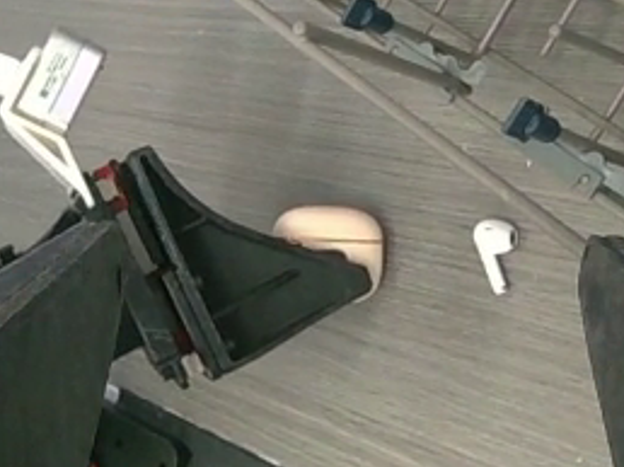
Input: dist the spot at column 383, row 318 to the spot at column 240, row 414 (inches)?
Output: 4.2
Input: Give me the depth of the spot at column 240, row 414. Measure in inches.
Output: 20.1
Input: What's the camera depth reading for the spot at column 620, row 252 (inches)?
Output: 5.2
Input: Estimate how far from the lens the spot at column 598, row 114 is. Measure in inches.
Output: 14.3
